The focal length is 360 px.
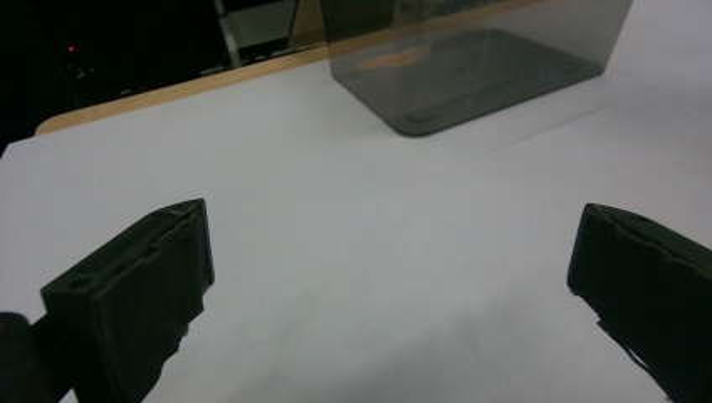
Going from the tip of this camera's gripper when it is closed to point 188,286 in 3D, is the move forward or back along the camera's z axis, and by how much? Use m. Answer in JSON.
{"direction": "back", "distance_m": 0.034}

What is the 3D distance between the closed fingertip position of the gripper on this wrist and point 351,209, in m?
0.114

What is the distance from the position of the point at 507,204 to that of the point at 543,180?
3.5 centimetres

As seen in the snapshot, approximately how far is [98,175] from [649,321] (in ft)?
1.083

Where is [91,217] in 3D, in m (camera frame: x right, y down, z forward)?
(-0.175, 0.011, 0.240)

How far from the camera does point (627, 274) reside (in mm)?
73

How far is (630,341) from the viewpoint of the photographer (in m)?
0.072

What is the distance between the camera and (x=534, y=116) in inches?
11.40

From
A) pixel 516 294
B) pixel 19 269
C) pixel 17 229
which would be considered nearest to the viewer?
pixel 516 294

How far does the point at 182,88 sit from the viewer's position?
404 millimetres

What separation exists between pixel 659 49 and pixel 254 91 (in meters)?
0.411

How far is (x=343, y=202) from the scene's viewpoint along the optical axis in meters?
0.232

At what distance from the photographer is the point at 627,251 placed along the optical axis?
2.86 inches

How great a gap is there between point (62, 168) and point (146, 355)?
300mm

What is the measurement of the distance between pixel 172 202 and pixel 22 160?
0.552 feet

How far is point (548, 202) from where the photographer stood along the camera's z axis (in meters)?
0.218

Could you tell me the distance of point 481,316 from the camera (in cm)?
16.7

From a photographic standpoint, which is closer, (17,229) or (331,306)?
(331,306)

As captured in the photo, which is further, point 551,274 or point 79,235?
point 79,235

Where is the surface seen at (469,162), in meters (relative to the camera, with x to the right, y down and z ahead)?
(0.080, -0.027, 0.252)

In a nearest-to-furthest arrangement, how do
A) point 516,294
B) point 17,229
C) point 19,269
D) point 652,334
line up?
point 652,334
point 516,294
point 19,269
point 17,229

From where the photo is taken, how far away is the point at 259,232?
0.217 meters

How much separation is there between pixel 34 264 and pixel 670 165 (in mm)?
400

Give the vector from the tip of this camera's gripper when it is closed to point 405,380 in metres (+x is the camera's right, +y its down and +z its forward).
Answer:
(0.010, 0.067, 0.036)

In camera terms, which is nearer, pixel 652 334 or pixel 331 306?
pixel 652 334

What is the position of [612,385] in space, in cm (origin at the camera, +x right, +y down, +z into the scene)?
(10.1, 7.2, 14.1)

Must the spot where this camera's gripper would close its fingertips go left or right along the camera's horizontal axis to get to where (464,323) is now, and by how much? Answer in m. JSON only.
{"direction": "right", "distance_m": 0.039}
